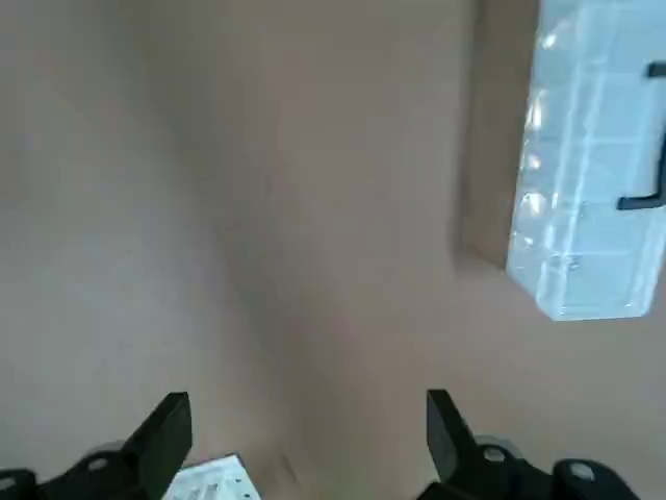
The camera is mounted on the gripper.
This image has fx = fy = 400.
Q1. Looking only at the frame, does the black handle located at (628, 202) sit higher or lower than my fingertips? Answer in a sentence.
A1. The black handle located at (628, 202) is higher in the frame.

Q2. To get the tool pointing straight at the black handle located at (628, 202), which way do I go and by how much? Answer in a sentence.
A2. For the TCP to aim directly at the black handle located at (628, 202), the required in-plane correction is 12.0 in right and 3.0 in up.

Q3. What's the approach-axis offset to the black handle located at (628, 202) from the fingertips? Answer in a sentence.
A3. To be level with the black handle located at (628, 202), the gripper must still advance 10.2 in.

